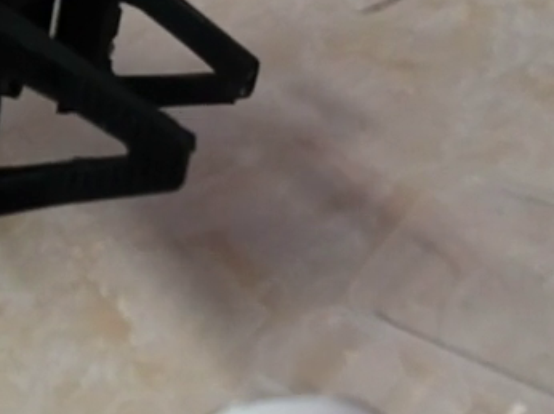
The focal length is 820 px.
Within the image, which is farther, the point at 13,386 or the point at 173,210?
the point at 173,210

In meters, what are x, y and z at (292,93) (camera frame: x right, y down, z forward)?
(0.007, -0.055, 0.393)

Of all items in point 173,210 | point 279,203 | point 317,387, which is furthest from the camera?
point 173,210

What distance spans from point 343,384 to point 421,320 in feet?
0.105

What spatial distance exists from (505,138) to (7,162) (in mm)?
287

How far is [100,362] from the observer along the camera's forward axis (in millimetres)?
290

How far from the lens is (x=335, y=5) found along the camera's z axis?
1.501ft

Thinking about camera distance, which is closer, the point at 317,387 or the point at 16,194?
the point at 16,194

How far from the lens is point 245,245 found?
1.026ft

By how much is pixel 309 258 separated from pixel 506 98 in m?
0.108

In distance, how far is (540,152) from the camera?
29.0 cm

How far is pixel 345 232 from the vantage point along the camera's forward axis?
11.64 inches

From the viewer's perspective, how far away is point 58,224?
38.0 centimetres

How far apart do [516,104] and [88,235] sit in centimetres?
19.2

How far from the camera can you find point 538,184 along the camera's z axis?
27.6 centimetres

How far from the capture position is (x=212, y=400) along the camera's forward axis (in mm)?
255

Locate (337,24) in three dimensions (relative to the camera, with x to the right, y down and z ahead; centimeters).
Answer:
(3.2, -9.9, 43.6)

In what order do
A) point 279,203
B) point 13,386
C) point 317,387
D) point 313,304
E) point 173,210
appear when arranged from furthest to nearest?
point 173,210 > point 279,203 > point 13,386 > point 313,304 > point 317,387

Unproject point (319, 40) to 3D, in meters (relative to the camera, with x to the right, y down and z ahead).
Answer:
(0.022, -0.088, 0.429)

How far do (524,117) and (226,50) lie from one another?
0.386 feet

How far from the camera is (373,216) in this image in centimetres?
29.7

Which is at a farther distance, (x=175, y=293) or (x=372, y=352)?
(x=175, y=293)

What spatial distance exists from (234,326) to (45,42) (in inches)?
4.90
